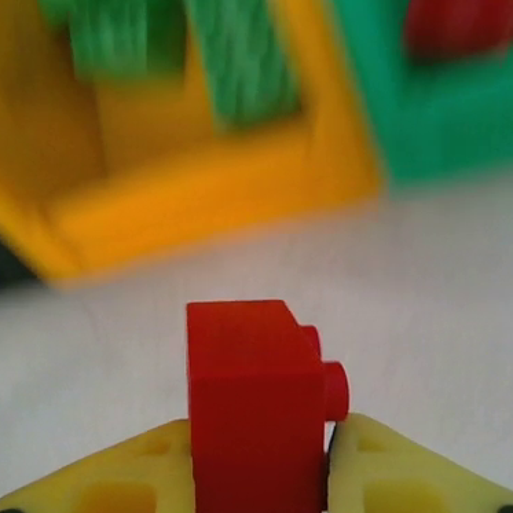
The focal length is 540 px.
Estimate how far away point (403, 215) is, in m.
0.179
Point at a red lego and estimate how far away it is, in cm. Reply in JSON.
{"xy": [264, 392], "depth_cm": 7.1}
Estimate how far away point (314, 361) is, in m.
0.074
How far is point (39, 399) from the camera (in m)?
0.233
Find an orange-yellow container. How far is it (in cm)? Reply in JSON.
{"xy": [32, 176], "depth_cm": 17.9}
